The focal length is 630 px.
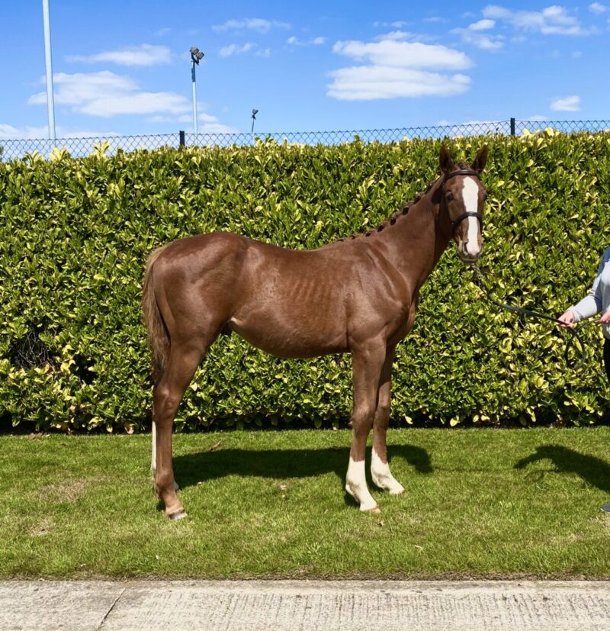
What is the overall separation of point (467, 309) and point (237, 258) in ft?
10.8

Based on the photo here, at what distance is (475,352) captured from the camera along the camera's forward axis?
7227 millimetres

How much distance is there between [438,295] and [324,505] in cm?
310

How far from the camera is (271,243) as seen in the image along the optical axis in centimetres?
710

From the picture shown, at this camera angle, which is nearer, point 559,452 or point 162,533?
point 162,533

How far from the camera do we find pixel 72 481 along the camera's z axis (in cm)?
569

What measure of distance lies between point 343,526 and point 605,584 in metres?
1.68

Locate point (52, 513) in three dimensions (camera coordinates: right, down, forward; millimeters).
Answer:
(-1945, 1524, 4863)

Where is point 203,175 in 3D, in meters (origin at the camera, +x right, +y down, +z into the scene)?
(-1.14, -1.58, 7.10)

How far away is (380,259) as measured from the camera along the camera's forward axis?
4.95 metres

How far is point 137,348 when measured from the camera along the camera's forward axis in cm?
731

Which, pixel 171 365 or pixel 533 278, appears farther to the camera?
pixel 533 278

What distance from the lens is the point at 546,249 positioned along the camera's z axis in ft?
23.2

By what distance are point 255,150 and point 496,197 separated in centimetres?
275

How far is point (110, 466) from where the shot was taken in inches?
240

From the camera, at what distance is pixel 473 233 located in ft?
14.2

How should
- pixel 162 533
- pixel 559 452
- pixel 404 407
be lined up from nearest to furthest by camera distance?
pixel 162 533 → pixel 559 452 → pixel 404 407

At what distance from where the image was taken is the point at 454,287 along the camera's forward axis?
281 inches

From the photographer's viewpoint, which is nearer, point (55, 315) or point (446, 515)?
point (446, 515)

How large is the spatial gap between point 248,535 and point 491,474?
7.92 ft

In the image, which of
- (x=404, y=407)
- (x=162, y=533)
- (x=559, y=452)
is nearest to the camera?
(x=162, y=533)

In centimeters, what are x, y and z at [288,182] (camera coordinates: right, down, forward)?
(-18, -149, 709)

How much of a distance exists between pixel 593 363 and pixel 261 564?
4917mm
